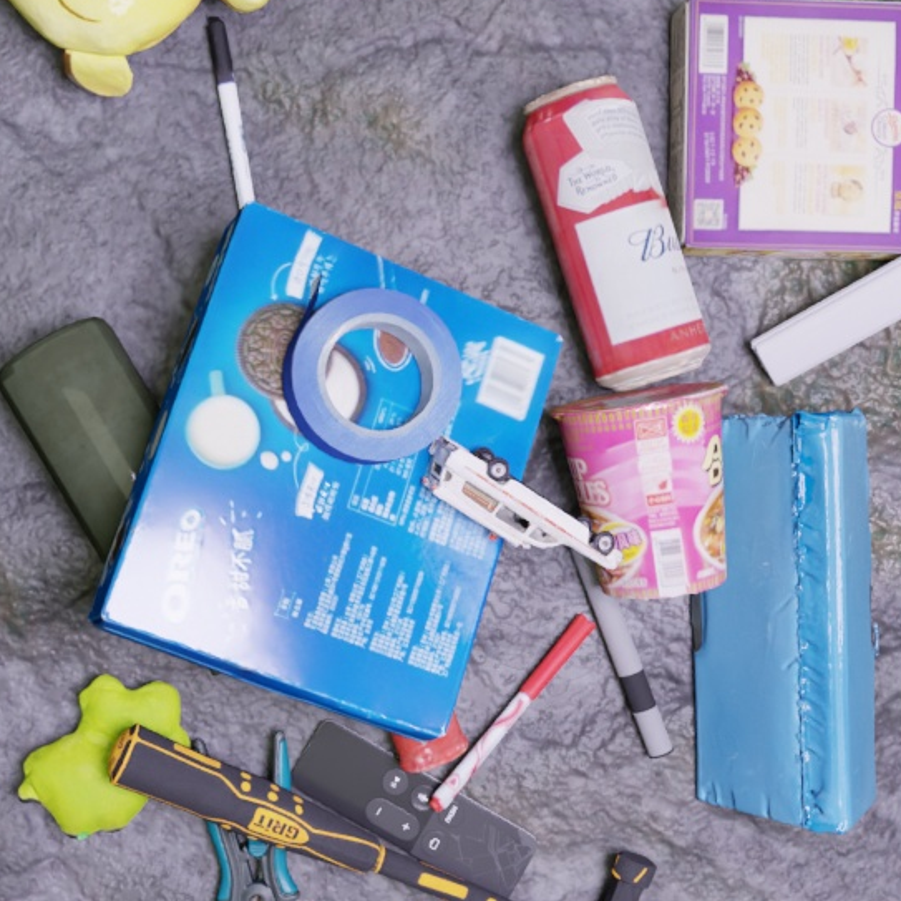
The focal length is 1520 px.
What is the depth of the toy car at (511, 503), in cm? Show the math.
Edges: (432, 443), (618, 566)
Real size parallel to the image plane ~ 11.7 cm
Apparent size = sqrt((618 - 432)**2 + (566 - 443)**2) = 223 px
Depth = focal length * real size / apparent size = 1520 * 11.7 / 223 = 79.7 cm
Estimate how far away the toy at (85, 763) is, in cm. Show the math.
Edges: (168, 683), (54, 821)
Real size parallel to the image plane ~ 10.2 cm
Apparent size = sqrt((168 - 54)**2 + (821 - 683)**2) = 179 px
Depth = focal length * real size / apparent size = 1520 * 10.2 / 179 = 86.6 cm
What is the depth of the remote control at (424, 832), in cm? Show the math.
Edges: (300, 749), (523, 871)
Real size parallel to the image plane ~ 14.8 cm
Apparent size = sqrt((523 - 300)**2 + (871 - 749)**2) = 254 px
Depth = focal length * real size / apparent size = 1520 * 14.8 / 254 = 88.6 cm
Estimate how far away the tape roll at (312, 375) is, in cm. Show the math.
Edges: (282, 379), (463, 379)
Real size parallel to the image plane ~ 9.4 cm
Apparent size = 463 - 282 = 181 px
Depth = focal length * real size / apparent size = 1520 * 9.4 / 181 = 78.9 cm
